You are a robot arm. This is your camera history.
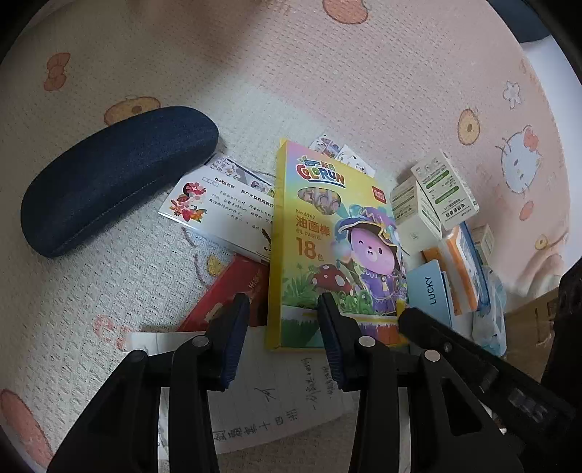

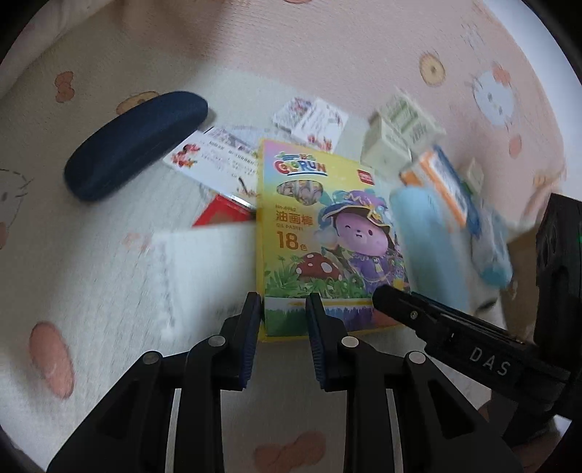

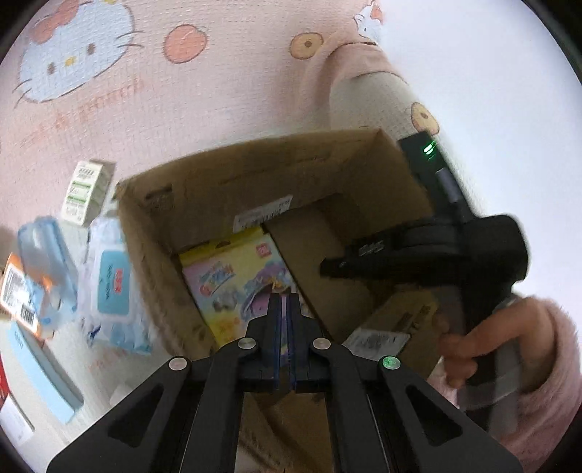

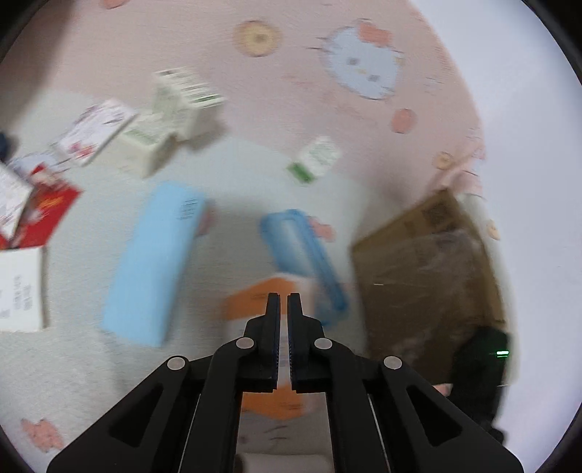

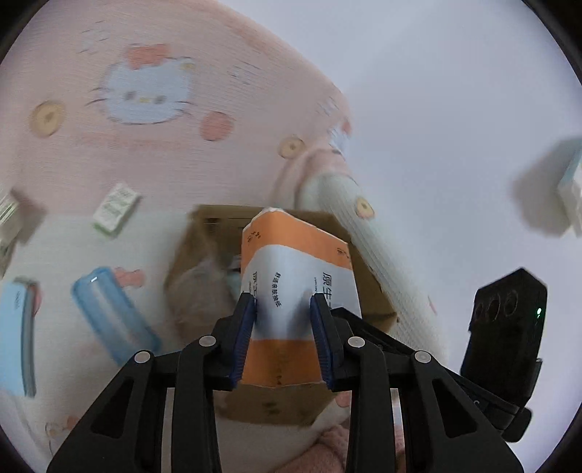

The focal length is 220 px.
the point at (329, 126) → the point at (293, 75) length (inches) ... 7.2
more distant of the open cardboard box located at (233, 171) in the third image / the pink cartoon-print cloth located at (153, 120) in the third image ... pink cartoon-print cloth
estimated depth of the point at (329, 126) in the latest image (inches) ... 21.0
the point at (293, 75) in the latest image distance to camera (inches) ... 15.5
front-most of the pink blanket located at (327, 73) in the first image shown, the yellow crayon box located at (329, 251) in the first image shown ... yellow crayon box
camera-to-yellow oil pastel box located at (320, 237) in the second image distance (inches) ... 6.4
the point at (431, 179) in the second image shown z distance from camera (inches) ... 9.2
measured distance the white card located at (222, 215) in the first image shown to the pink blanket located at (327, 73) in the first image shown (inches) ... 7.7
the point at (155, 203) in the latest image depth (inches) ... 15.3
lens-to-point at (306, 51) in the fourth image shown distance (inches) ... 10.4
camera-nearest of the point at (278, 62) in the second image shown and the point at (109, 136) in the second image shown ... point at (109, 136) in the second image shown
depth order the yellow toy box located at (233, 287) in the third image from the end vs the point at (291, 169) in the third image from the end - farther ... yellow toy box located at (233, 287) in the third image from the end
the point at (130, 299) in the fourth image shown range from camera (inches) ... 5.7
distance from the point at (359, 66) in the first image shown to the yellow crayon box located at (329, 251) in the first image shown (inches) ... 8.4
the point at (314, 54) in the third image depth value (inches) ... 11.6
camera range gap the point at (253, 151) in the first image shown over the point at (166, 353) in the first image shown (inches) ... 4.4
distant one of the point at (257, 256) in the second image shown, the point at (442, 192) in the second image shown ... point at (442, 192) in the second image shown
